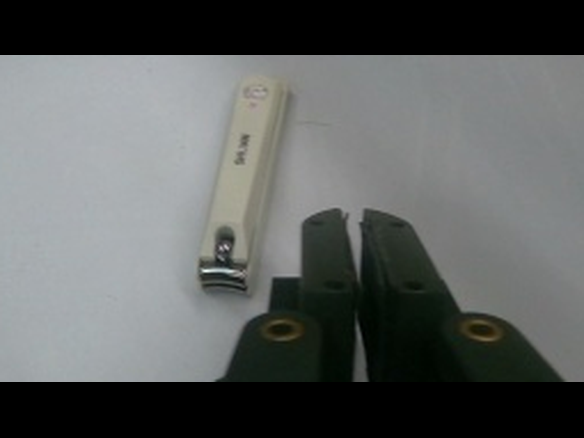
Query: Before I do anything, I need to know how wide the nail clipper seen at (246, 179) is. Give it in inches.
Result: About 0.5 inches.
